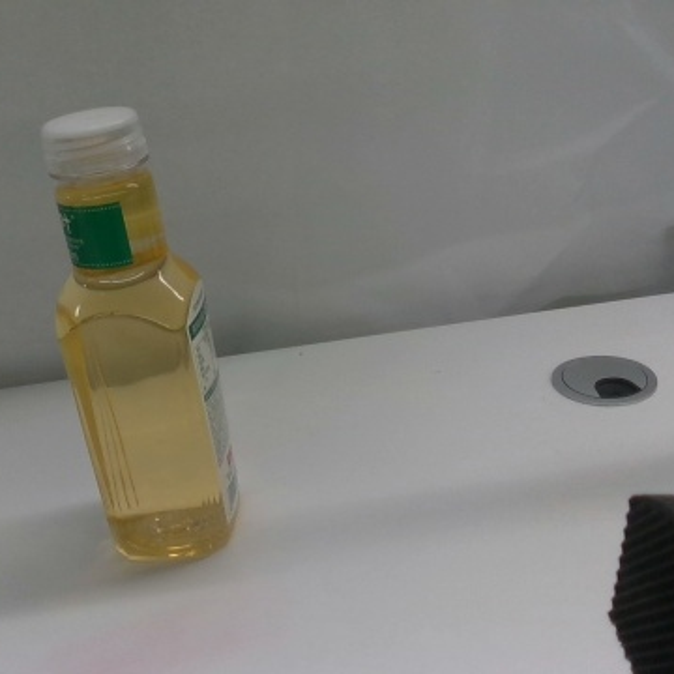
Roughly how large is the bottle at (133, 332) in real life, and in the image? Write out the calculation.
Actual size ≈ 20.4 cm
Endpoints: (92, 109), (175, 558)
Apparent size = sqrt((175 - 92)^2 + (558 - 109)^2) = 457 px
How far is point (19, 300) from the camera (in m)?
0.577
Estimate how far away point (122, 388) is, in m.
0.346
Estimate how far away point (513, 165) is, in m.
0.568
